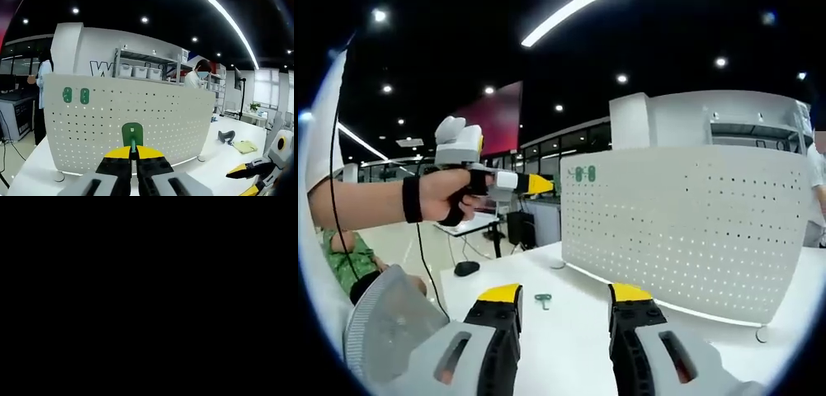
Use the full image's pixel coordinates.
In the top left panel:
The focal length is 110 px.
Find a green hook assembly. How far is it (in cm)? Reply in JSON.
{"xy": [132, 134], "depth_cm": 12.1}
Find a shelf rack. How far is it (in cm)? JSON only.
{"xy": [149, 57], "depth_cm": 253.0}
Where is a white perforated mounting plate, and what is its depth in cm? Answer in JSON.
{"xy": [170, 118], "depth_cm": 36.7}
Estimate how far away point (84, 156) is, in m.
0.303
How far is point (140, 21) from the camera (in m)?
2.492
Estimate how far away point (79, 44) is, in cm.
225.0
